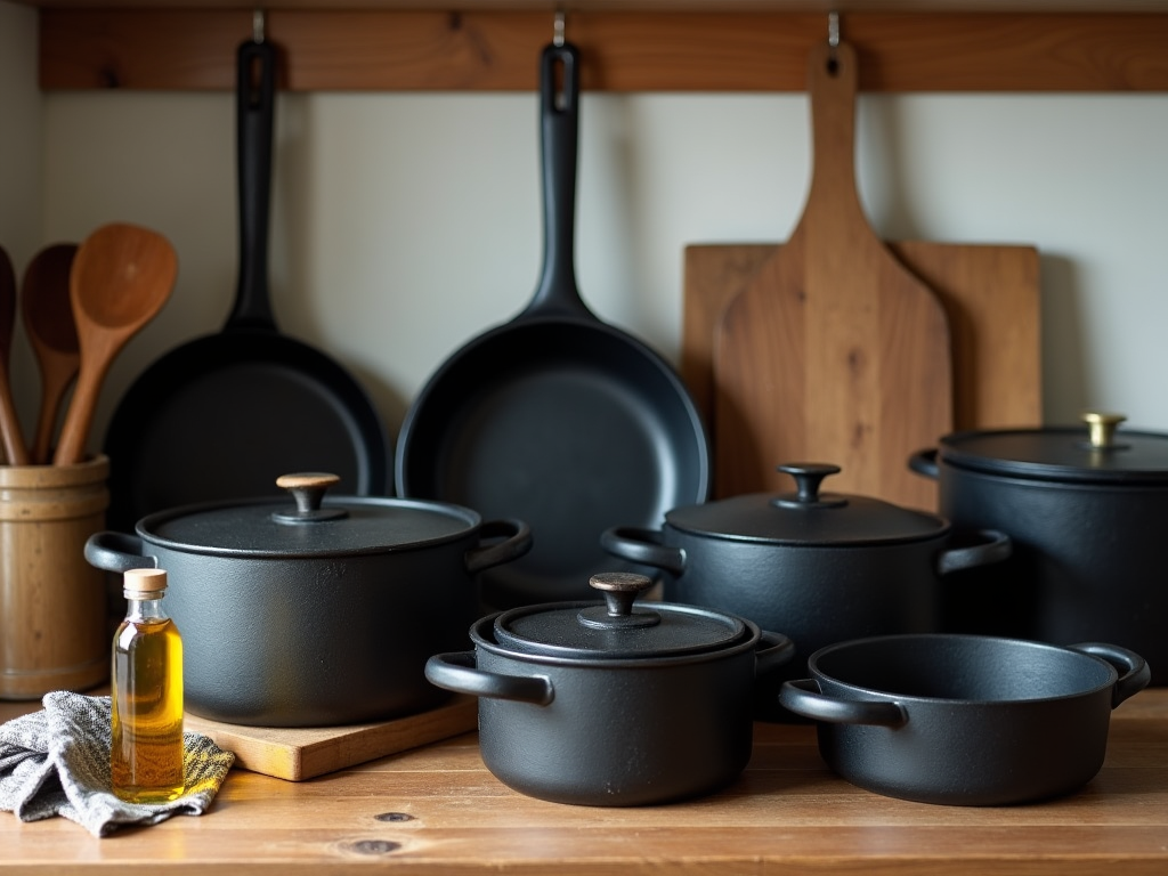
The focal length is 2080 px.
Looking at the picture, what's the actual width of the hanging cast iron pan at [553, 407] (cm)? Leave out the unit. 23.6
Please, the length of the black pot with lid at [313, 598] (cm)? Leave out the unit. 29.1
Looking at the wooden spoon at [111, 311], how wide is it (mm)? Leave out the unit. 62
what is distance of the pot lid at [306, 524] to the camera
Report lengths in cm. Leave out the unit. 145.8
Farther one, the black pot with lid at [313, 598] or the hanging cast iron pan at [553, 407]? hanging cast iron pan
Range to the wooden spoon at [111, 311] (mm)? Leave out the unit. 1605
